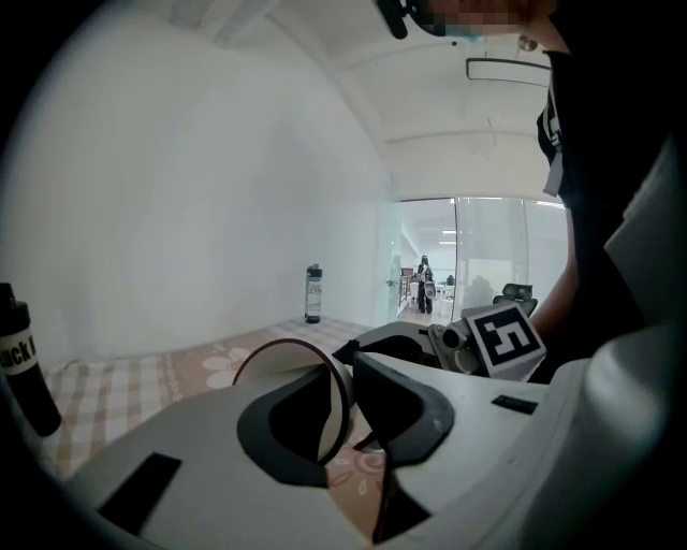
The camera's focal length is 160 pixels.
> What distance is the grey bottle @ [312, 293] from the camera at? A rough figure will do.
The camera is 70 cm from the grey bottle @ [312, 293].
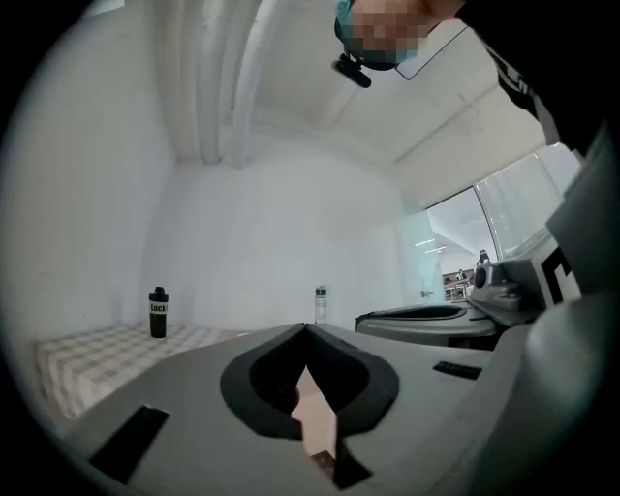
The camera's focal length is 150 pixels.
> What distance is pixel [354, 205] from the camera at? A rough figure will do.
The camera is 136 cm from pixel [354, 205].
